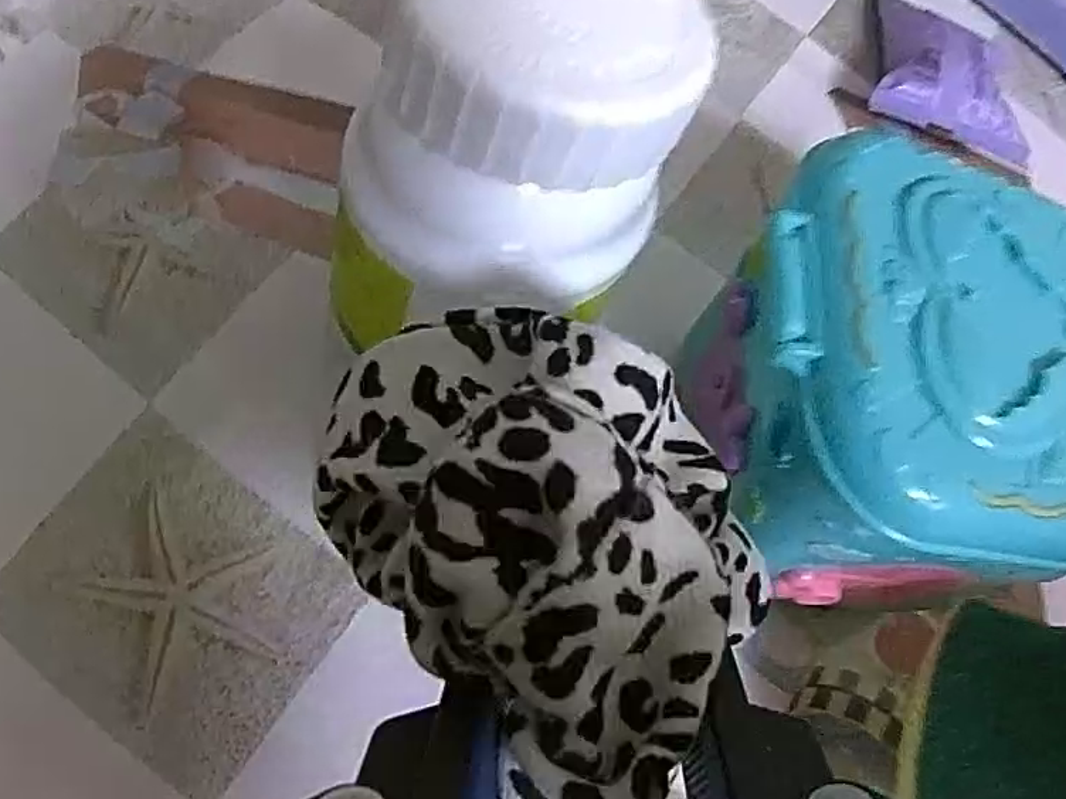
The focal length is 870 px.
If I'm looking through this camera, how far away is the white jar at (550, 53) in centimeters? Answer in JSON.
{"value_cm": 11.3}
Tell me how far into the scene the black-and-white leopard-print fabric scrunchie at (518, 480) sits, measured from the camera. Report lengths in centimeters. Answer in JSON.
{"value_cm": 9.3}
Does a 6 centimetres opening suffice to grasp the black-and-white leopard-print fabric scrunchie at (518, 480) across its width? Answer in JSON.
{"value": true}
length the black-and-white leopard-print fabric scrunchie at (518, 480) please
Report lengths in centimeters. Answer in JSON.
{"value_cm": 6.2}
